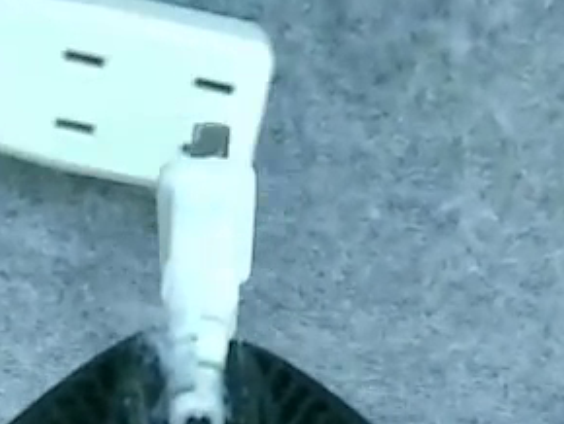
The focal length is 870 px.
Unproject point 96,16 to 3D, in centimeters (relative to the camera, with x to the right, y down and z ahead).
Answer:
(-3.0, -3.2, 14.1)

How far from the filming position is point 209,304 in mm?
128

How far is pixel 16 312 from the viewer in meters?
0.18

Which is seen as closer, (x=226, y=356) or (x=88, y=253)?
(x=226, y=356)

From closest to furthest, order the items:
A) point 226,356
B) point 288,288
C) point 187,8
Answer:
point 226,356
point 187,8
point 288,288

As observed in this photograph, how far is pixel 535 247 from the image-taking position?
18.4 centimetres

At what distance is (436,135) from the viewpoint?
172mm

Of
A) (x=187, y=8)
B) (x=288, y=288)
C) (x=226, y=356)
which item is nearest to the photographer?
(x=226, y=356)

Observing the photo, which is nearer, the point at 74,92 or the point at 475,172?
the point at 74,92

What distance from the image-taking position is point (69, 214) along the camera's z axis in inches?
6.88

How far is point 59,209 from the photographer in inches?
6.85

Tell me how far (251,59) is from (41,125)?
0.04m

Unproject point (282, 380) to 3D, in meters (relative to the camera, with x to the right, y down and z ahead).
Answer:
(0.000, 0.023, 0.121)

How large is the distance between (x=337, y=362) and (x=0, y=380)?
2.90 inches

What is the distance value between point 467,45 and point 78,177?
0.08m

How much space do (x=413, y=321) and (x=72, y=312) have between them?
0.07m

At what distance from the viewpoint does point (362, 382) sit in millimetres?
197

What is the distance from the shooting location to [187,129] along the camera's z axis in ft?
0.49

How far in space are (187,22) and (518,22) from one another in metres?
0.06

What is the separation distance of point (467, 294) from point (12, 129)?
0.10 metres

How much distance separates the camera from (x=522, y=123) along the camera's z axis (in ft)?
0.56

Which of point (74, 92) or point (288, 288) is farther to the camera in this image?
point (288, 288)

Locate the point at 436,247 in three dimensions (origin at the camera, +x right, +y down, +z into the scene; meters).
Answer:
(0.032, 0.007, 0.182)
